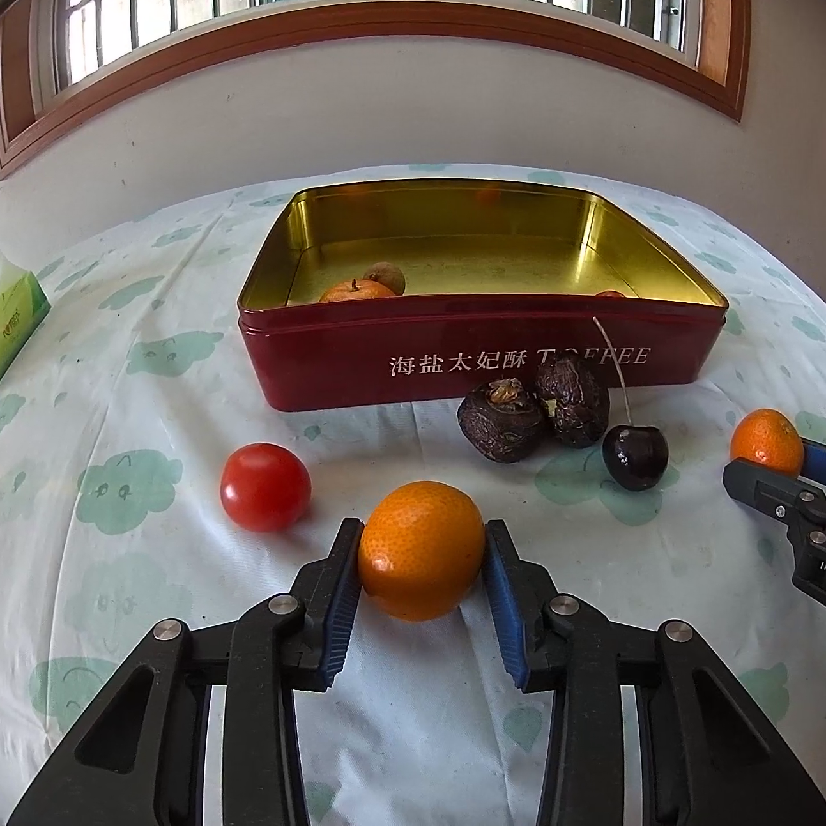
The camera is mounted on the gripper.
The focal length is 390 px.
The dark cherry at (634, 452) vs the mandarin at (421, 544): smaller in real life is the dark cherry.
To bring the red tomato at (265, 484) to the horizontal middle of the image, push it to the right.
Moving the red tomato at (265, 484) over to the dark cherry requires a horizontal shift in the frame to the right.
direction to move the mandarin to reach the red tomato at (265, 484), left or right: left
